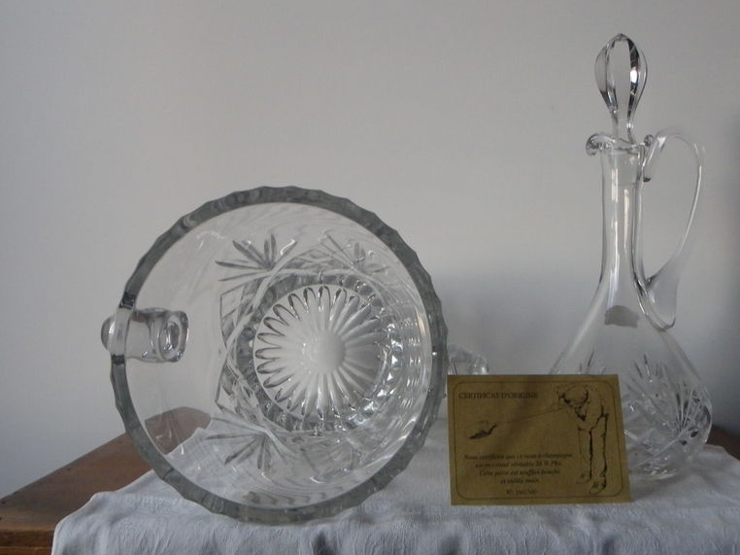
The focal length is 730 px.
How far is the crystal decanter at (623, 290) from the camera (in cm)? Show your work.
Edge pixels: (618, 33), (634, 475)
Real size ≈ 33.7 cm
Size in the image = √((634 - 618)² + (475 - 33)²) = 442 px
Distance from the camera = focal length · real size / size in the image = 730 · 33.7 / 442 = 55.7 cm
